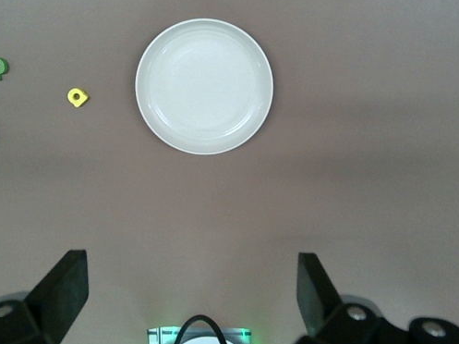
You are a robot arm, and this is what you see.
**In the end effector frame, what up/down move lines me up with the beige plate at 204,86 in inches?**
3.2 inches up

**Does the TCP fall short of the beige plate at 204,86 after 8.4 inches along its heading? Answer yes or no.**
yes

